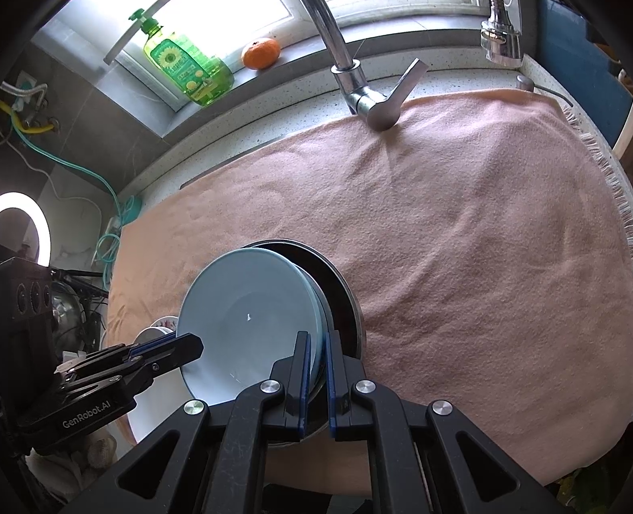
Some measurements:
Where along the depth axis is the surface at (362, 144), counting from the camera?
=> 0.261 m.
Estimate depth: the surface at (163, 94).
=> 0.438 m.
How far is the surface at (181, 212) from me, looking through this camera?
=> 0.368 m.
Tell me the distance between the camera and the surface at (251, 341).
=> 0.153 m.
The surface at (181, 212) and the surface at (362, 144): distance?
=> 0.302 m.
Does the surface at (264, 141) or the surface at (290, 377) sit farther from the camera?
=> The surface at (264, 141).
